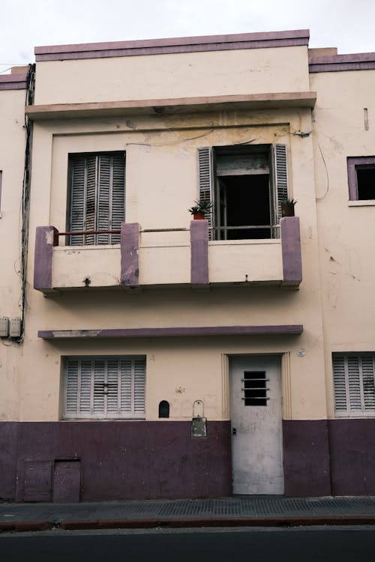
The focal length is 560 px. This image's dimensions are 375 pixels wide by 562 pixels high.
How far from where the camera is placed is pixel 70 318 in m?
10.9

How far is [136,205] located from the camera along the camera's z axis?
11148 millimetres

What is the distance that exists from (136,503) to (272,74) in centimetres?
872

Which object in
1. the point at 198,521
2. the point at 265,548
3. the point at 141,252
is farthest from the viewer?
the point at 141,252

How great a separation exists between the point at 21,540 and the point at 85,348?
12.0 feet

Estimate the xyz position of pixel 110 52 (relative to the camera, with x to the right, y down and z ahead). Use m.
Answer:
(-1.61, -4.80, 11.69)

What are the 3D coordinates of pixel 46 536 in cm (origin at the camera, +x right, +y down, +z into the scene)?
(-215, 390, 848)

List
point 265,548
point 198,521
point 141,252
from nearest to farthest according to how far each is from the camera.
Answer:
point 265,548 → point 198,521 → point 141,252

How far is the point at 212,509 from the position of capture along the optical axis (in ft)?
30.9

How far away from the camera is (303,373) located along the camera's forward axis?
407 inches

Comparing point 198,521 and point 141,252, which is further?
point 141,252

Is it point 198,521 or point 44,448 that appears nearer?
point 198,521

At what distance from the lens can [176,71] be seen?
11516 mm

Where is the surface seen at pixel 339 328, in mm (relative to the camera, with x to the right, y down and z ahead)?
(2859, 897, 10492)

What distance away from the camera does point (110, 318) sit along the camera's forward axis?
1080cm

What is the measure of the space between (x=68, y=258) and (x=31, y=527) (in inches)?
184

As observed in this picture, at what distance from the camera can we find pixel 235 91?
11344 mm

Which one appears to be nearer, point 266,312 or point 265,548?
point 265,548

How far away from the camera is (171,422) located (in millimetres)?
10422

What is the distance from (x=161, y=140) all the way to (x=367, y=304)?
5198 millimetres

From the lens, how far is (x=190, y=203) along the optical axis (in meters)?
11.1

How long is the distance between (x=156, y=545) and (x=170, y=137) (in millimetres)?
7509

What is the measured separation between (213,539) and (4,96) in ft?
31.2
